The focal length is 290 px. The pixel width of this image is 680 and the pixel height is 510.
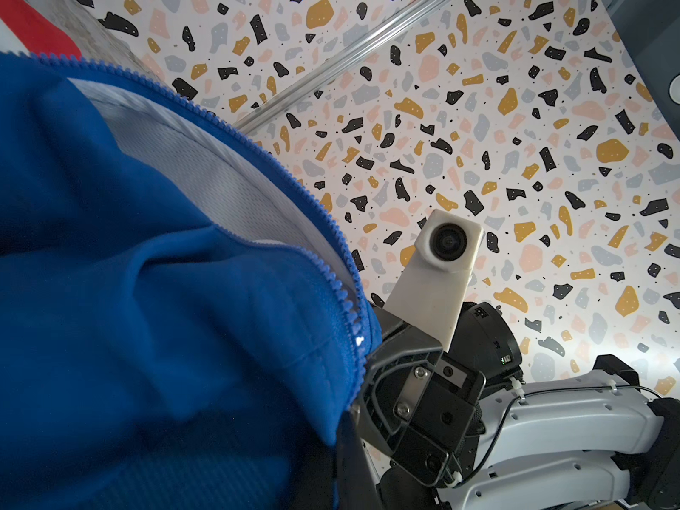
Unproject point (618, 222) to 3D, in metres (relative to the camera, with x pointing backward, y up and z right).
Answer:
(-0.688, 0.069, 0.646)

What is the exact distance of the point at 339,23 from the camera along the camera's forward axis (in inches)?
27.27

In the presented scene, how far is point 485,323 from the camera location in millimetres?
244

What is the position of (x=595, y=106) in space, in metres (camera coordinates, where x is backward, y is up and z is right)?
(-0.707, 0.325, 0.600)

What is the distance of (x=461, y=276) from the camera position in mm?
180

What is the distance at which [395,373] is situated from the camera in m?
0.149

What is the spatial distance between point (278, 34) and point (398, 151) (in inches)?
14.40

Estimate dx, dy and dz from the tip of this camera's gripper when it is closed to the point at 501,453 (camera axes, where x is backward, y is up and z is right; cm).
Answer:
(-17.9, -12.3, 15.8)

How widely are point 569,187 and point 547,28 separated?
35.8cm

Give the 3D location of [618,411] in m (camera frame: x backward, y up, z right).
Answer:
(-0.268, -0.136, 0.260)

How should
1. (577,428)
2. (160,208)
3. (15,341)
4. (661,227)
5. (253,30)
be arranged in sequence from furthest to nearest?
(661,227)
(253,30)
(577,428)
(160,208)
(15,341)

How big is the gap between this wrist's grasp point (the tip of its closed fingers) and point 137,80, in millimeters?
128

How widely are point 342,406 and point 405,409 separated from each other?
91 mm

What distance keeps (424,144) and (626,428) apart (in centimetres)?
63.5

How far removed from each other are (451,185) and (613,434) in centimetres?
56.4

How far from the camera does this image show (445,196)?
738 millimetres

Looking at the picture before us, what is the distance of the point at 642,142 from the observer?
0.692m

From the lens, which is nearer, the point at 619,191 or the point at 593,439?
the point at 593,439

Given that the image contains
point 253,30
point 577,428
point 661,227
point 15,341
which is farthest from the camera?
point 661,227

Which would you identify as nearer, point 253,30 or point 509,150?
point 253,30

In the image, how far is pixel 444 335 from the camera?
17.4 cm

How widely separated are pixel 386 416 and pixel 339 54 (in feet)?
2.715

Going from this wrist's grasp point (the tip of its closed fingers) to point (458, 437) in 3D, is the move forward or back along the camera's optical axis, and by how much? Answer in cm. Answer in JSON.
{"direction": "forward", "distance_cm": 6.3}

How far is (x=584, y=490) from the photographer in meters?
0.298

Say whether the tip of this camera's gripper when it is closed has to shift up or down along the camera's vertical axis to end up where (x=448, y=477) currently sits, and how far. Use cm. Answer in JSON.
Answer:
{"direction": "down", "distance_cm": 6.4}

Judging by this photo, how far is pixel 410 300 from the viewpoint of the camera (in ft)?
0.627

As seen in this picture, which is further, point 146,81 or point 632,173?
point 632,173
